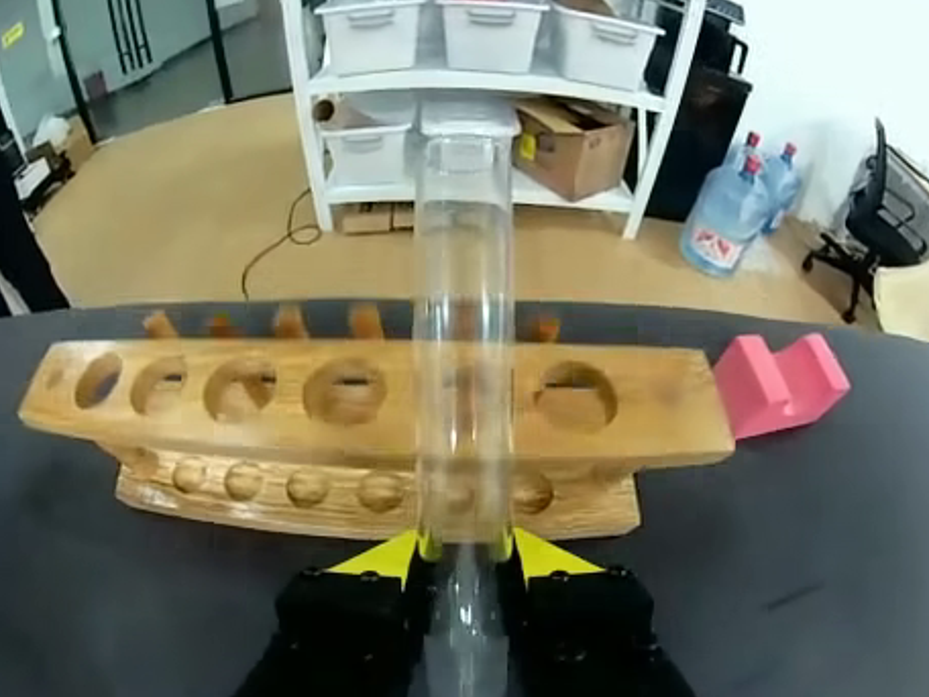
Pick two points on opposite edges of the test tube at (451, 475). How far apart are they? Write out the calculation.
Actual span ≈ 2.0 cm
Edges: (418, 475), (510, 475)
Apparent span = 510 - 418 = 92 px
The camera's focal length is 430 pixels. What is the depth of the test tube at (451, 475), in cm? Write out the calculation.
Distance from the camera = focal length * actual span / apparent span = 430 * 2.0 / 92 = 9.3 cm
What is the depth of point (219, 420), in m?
0.098
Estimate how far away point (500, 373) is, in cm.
9.2
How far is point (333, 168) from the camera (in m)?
1.351
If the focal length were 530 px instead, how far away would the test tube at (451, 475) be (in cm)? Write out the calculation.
Distance from the camera = focal length * actual span / apparent span = 530 * 2.0 / 92 = 11.5 cm
